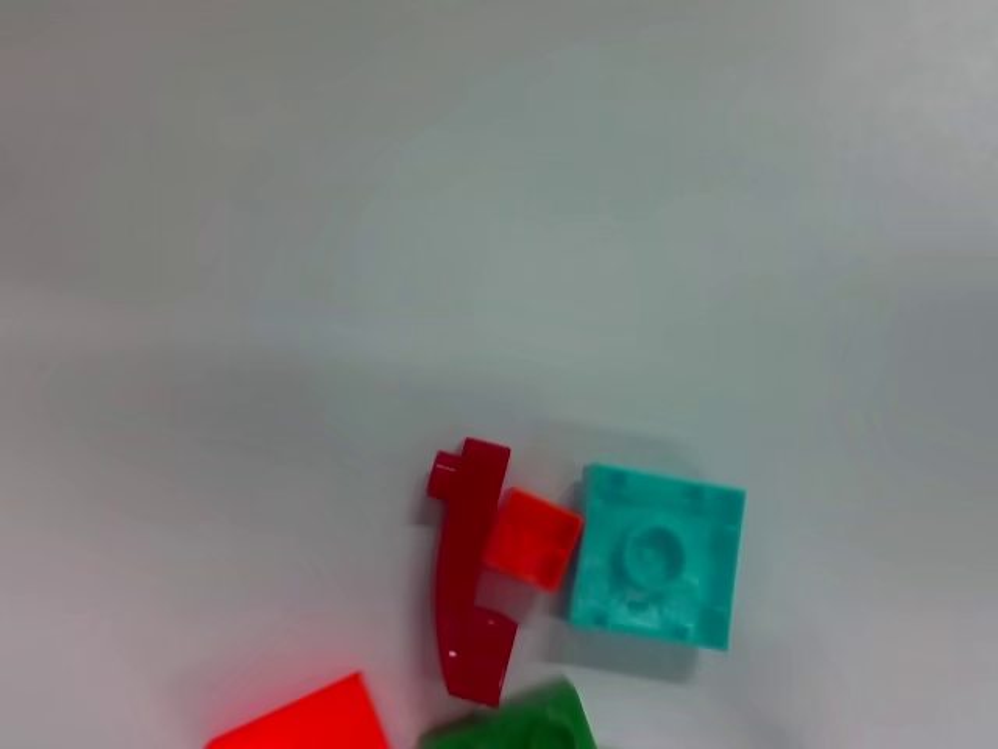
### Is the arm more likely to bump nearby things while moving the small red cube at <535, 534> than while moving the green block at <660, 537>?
No.

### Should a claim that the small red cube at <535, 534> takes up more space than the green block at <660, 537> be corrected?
Yes.

